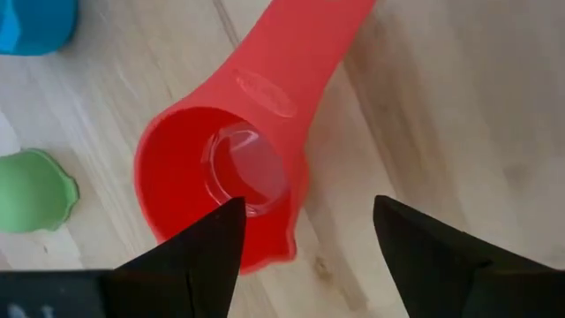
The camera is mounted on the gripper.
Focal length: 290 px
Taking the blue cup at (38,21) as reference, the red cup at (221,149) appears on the right side in the photo.
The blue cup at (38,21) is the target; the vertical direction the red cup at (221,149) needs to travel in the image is up.
